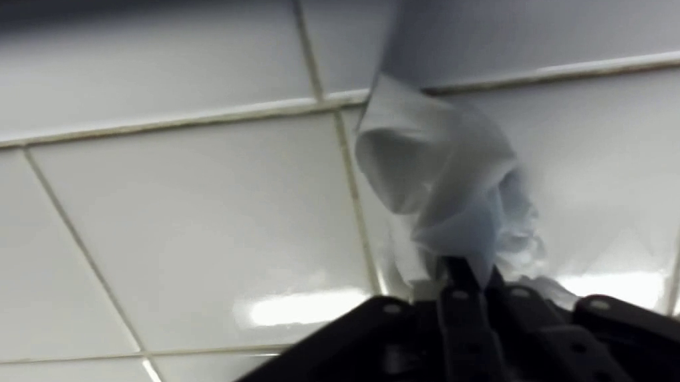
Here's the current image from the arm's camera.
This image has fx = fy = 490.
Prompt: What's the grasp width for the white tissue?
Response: 1.7 in

